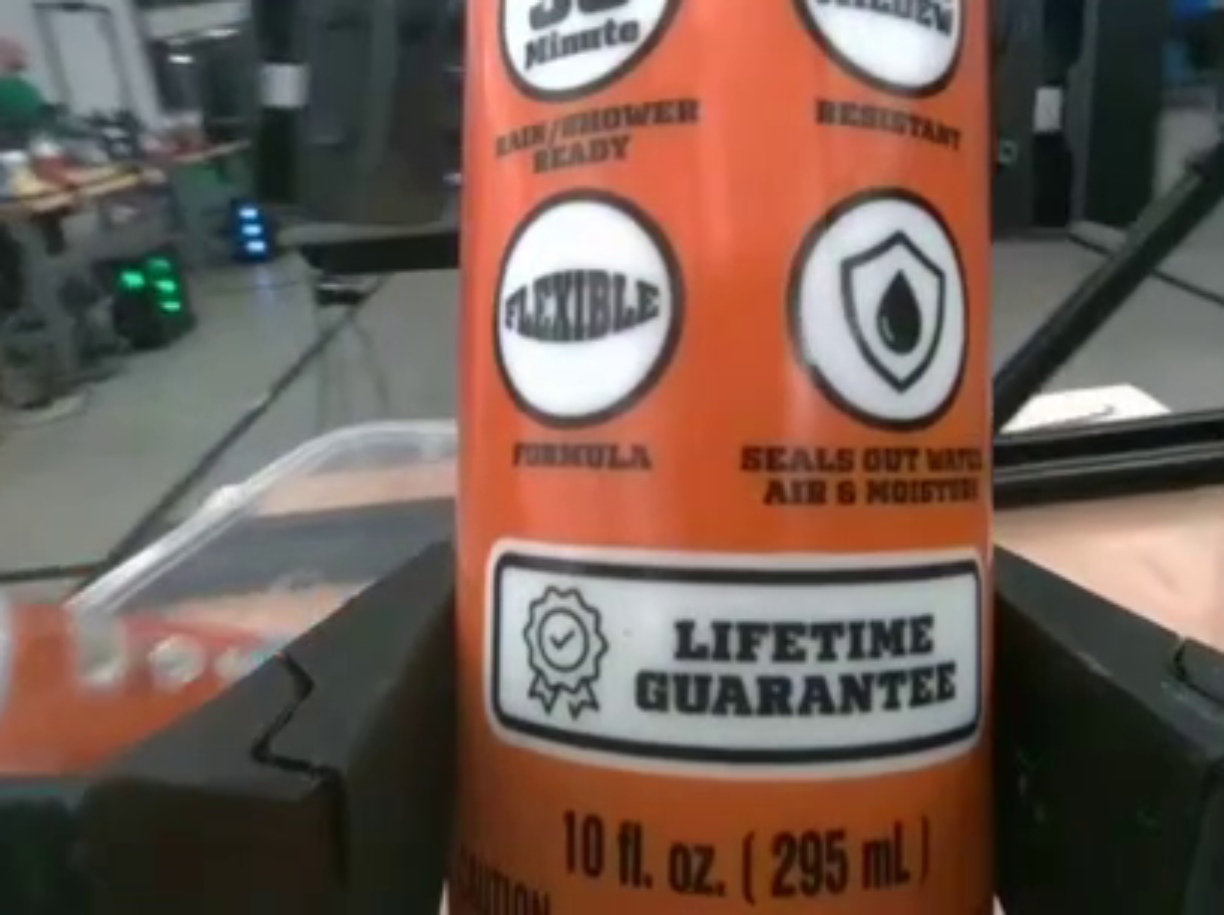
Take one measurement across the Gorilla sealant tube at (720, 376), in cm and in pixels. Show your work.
Real size ≈ 4.3 cm
Opposite edges: (465, 376), (986, 376)
Size in the image = 986 - 465 = 521 px
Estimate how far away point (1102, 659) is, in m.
0.070
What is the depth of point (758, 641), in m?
0.069
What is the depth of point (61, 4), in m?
4.720
